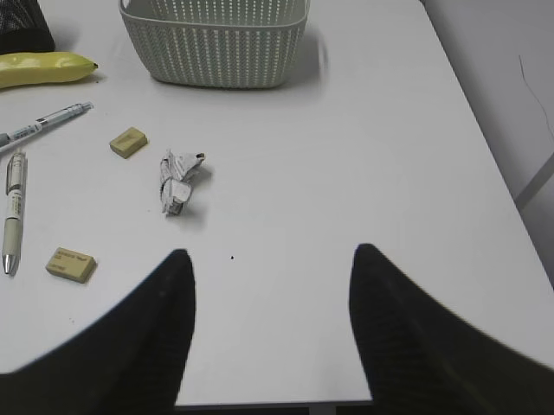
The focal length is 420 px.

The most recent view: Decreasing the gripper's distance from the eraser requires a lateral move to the left.
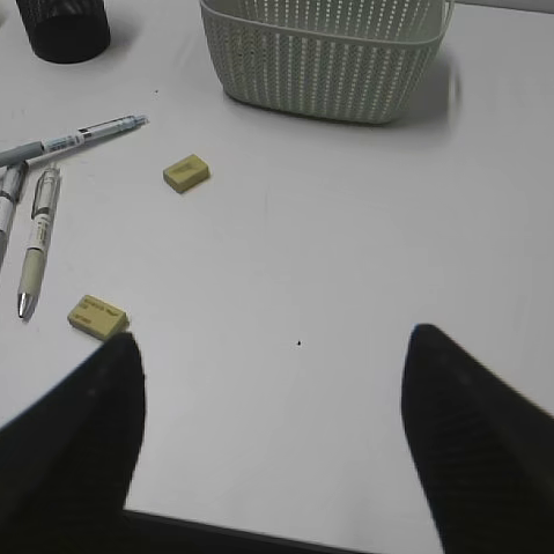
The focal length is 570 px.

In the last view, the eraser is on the left.
